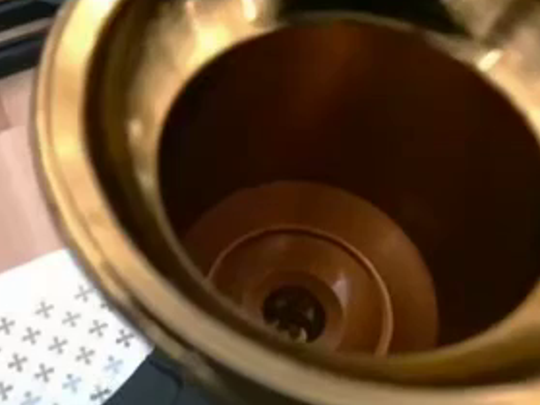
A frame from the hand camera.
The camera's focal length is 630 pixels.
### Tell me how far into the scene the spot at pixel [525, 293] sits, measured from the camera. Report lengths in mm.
83

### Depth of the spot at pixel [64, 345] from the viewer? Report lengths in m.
0.228

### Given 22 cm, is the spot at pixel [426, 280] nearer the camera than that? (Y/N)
Y.

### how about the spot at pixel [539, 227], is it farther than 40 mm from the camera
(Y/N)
Y.

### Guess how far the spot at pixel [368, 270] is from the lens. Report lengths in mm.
105

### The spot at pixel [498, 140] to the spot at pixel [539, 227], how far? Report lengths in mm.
14

